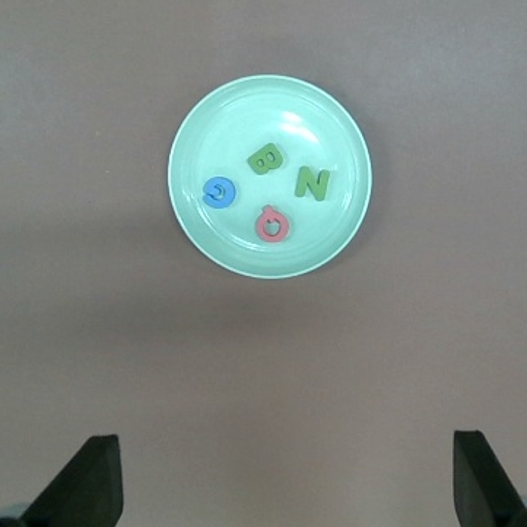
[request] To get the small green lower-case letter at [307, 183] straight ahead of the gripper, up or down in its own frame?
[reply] up
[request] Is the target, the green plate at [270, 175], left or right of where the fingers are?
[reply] left
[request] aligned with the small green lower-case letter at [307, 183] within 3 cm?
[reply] no
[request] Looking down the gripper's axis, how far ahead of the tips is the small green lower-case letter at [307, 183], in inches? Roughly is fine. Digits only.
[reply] 16
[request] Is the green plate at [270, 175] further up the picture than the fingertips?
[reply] yes
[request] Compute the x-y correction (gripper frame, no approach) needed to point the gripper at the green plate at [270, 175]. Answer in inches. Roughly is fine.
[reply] 2 left, 3 up
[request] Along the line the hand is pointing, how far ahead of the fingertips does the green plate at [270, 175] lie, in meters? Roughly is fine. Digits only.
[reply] 0.42
